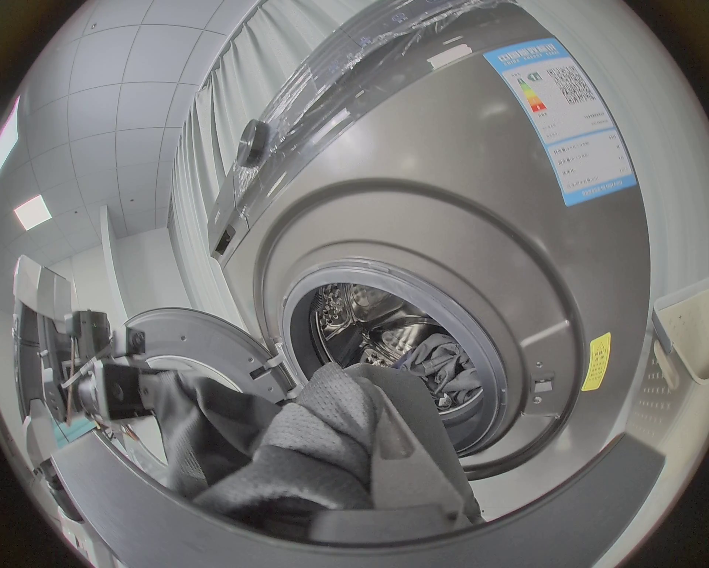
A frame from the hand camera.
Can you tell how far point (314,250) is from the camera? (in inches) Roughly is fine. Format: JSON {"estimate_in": 8}
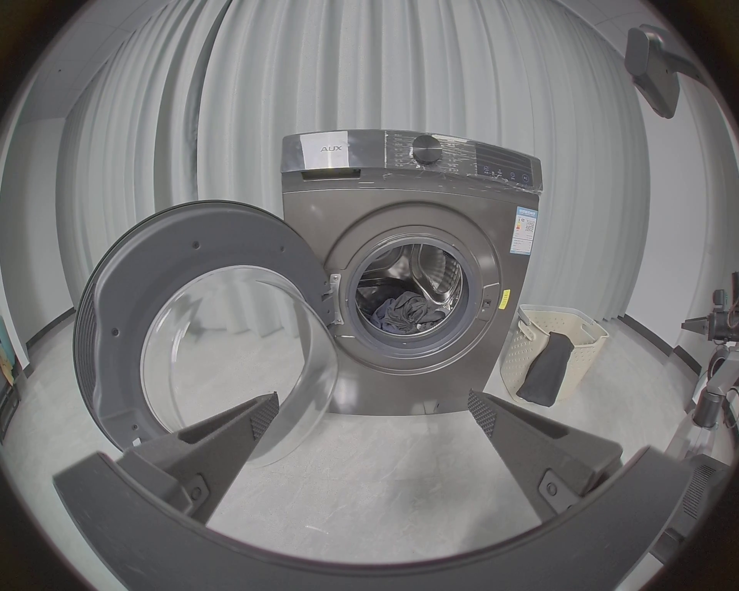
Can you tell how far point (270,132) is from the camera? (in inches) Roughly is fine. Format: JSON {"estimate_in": 27}
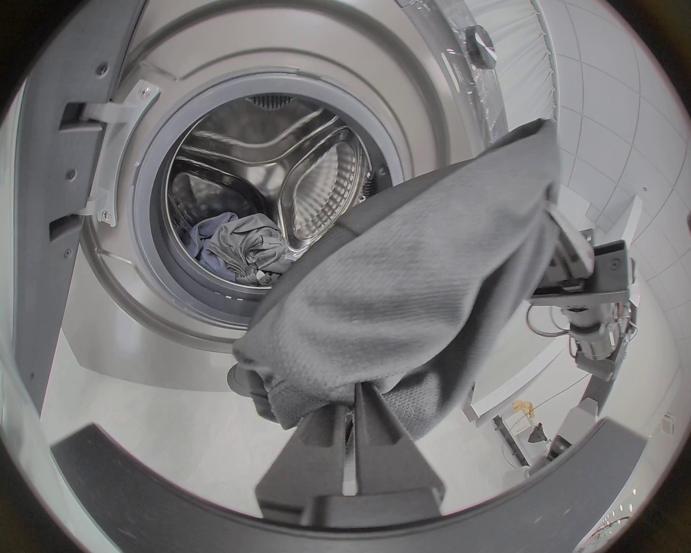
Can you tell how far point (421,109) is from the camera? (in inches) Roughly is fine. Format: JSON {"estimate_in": 6}
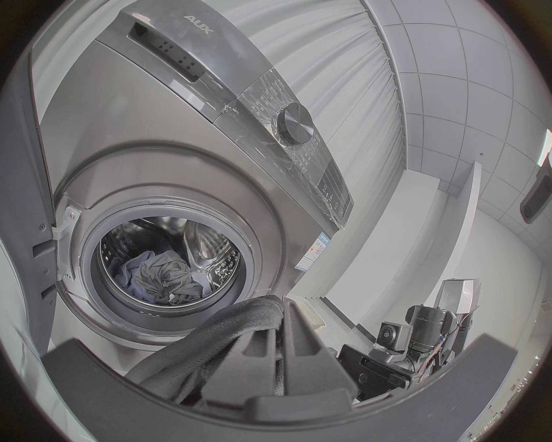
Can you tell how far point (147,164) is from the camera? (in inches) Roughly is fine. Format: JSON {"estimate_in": 5}
